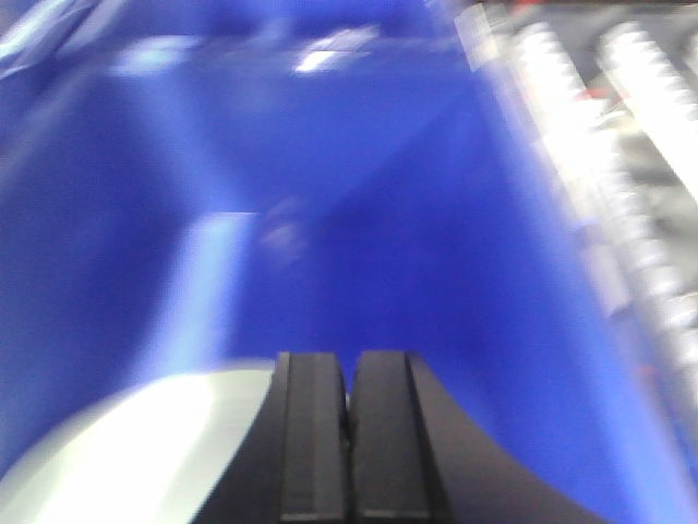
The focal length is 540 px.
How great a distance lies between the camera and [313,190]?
532 mm

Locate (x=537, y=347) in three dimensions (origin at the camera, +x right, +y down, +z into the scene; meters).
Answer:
(0.115, 0.063, 0.330)

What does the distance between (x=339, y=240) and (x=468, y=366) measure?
0.591 feet

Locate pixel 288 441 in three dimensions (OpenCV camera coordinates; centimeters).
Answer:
(-1.0, 3.1, 8.6)

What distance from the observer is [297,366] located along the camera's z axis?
0.352ft

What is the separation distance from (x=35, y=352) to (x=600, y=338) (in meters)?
0.345

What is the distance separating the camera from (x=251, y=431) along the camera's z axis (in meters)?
0.089

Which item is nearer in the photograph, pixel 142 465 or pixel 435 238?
pixel 142 465

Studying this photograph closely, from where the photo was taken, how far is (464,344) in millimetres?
459

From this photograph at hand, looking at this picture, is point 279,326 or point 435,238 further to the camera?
point 435,238

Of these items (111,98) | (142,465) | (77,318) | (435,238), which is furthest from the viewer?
(435,238)

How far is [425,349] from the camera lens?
457 millimetres

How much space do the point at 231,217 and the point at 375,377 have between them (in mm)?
473

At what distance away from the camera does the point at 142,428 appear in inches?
14.41

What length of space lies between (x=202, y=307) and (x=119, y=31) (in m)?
0.280

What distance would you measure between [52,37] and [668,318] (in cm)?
57.9

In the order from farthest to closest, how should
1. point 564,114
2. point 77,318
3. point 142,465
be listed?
point 564,114, point 77,318, point 142,465

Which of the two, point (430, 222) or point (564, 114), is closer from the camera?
point (430, 222)

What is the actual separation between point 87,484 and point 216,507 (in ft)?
1.034

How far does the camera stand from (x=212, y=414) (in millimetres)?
379

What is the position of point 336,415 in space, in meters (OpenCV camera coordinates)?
(-0.002, 0.029, 0.093)

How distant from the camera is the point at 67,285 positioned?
39.9 cm

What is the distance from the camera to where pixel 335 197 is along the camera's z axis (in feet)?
1.755
